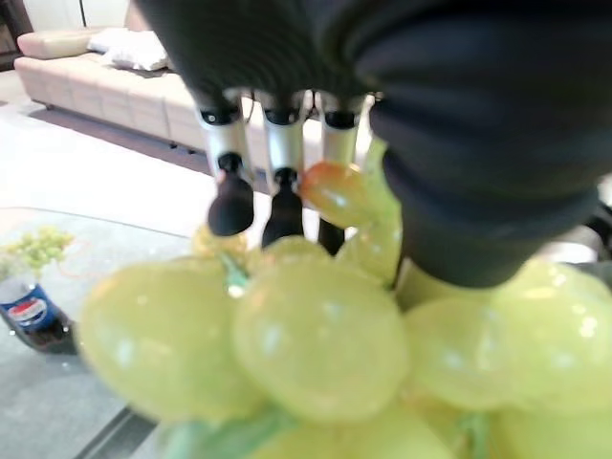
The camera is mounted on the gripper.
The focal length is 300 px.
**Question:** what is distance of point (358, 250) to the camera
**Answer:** 12.7 cm

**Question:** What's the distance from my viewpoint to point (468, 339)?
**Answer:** 6.1 cm

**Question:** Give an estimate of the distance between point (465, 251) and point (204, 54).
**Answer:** 7.6 cm

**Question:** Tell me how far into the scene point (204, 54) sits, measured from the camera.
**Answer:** 7.4 cm

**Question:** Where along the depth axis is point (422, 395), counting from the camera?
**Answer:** 6.1 cm

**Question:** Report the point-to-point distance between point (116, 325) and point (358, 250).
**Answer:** 8.9 cm

